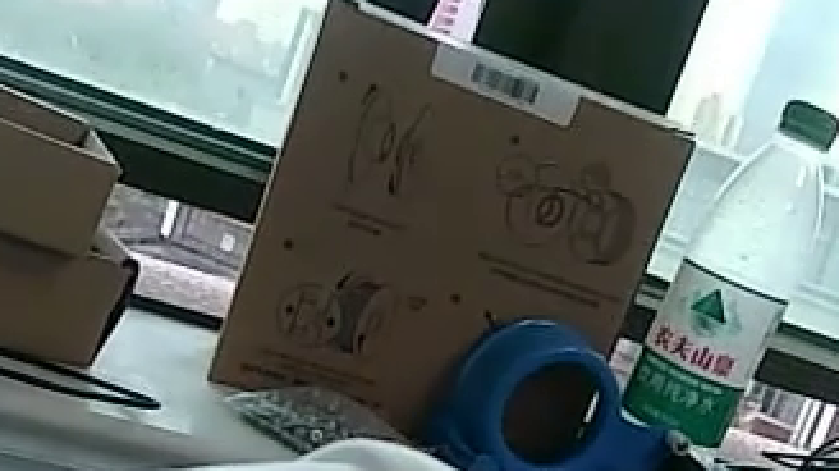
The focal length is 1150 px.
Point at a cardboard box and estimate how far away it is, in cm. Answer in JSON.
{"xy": [456, 221], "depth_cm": 51.4}
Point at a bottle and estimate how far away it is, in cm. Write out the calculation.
Location: (732, 311)
Endpoints: (665, 426), (809, 132)
Size in the image = √((809 - 665)² + (426 - 132)²) = 327 px
Physical size ≈ 17.5 cm
Depth = focal length · physical size / size in the image = 1150 · 17.5 / 327 = 61.5 cm
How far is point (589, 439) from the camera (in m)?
0.560
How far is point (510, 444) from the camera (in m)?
0.556
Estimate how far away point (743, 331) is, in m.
0.601
